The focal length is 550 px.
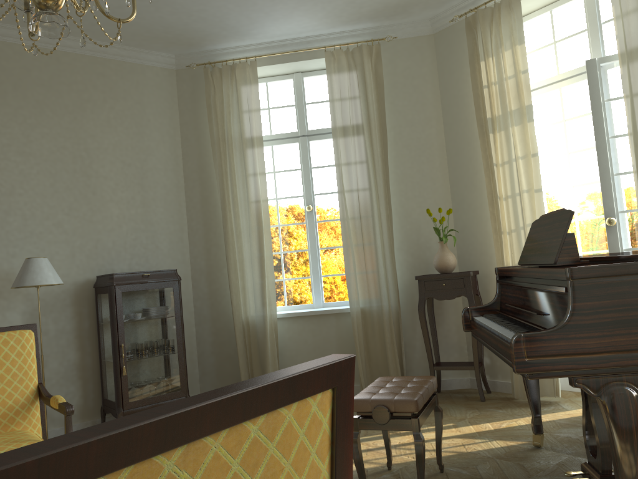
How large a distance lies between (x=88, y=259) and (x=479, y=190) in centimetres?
367

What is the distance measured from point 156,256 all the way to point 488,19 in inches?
149

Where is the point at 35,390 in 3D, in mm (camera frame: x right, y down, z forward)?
(-1542, 821, 3002)

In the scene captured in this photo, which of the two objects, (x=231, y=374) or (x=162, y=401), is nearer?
(x=162, y=401)

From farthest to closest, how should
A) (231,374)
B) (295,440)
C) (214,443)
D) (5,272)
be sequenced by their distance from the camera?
(231,374), (5,272), (295,440), (214,443)

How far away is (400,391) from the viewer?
2951 mm

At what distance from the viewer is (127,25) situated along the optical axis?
4.99m

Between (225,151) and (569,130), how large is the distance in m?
3.20

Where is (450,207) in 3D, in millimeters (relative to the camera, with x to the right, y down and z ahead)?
(1283, -314, 5407)

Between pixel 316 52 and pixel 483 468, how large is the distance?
4.16 m

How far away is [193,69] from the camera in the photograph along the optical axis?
5798 mm

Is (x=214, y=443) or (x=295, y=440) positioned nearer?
(x=214, y=443)

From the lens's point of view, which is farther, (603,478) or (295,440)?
(603,478)

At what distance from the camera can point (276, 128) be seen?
19.6 ft

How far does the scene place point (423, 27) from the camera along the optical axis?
5467 mm

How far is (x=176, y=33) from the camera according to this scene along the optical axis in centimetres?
524

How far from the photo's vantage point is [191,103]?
5782 millimetres

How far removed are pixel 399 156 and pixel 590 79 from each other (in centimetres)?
183

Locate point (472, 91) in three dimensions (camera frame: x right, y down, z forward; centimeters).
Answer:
(137, -132, 493)

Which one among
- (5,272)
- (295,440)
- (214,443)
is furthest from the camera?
(5,272)

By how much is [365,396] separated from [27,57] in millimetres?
4283

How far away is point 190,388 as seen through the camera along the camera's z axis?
556 cm

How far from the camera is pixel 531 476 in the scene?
3.06 m
